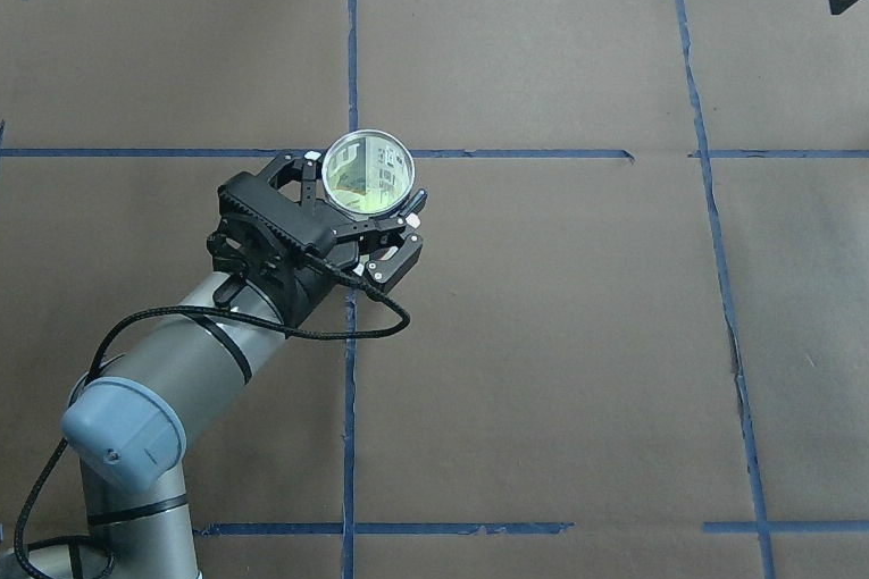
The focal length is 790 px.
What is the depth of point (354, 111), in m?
0.921
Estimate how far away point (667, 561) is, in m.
0.749
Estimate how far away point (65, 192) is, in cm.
87.6
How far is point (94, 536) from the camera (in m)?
0.587
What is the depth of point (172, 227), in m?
0.865
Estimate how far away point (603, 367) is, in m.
0.816
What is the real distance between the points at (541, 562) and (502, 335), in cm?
22.0
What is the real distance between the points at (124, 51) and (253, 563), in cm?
59.3
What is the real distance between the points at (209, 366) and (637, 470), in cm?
46.8
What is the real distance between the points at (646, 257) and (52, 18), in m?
0.743
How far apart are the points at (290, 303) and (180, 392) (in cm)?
10.6
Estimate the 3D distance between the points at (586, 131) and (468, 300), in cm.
24.6
